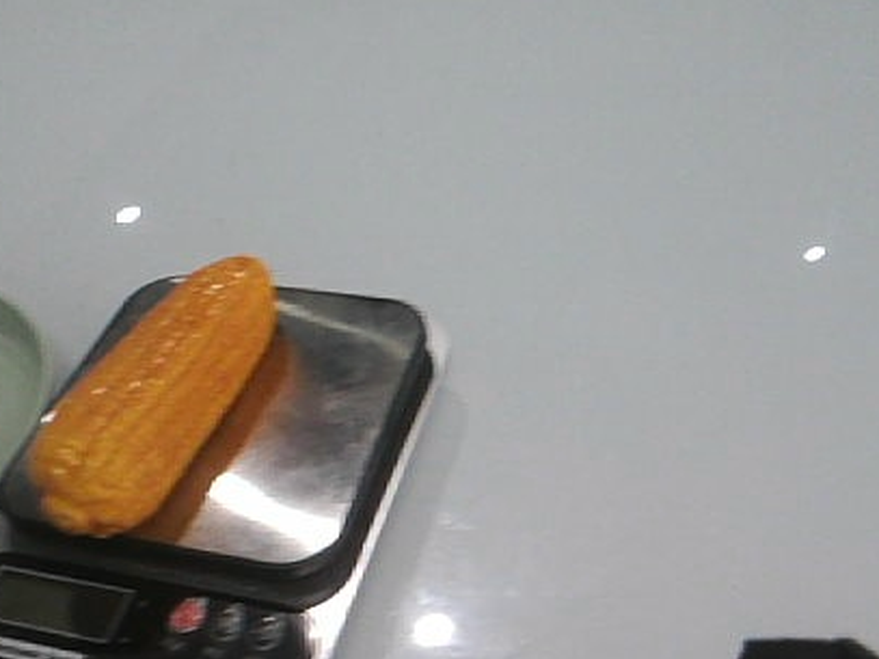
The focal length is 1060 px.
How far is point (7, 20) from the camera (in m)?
0.760
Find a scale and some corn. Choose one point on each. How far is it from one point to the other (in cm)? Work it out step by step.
Scale: at (247, 562), depth ≈ 36.0 cm
Corn: at (128, 428), depth ≈ 35.6 cm
Gap in the image plane ≈ 6.0 cm
Depth gap = 36.0 - 35.6 = 0.4 cm
Straight-line distance = √(gap in the image plane² + depth gap²) = √(6.0² + 0.4²) = 6.0 cm
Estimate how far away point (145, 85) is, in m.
0.674
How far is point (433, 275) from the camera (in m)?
0.513
